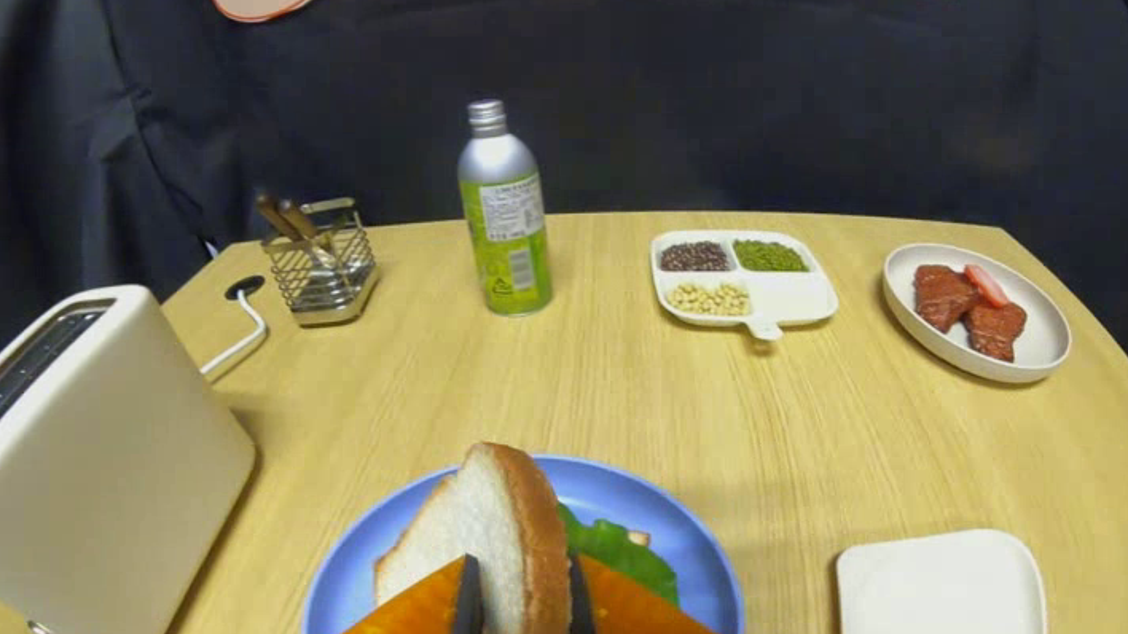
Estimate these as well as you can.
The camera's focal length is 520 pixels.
<question>For my lab report, what is the width of the green-labelled metal bottle at pixel 497,164? Roughly is fine.</question>
<answer>Approximately 6 cm.</answer>
<question>From where this photo was taken, how far away is the white toaster at pixel 115,486? Roughly is fine.</question>
<answer>Approximately 20 cm.</answer>
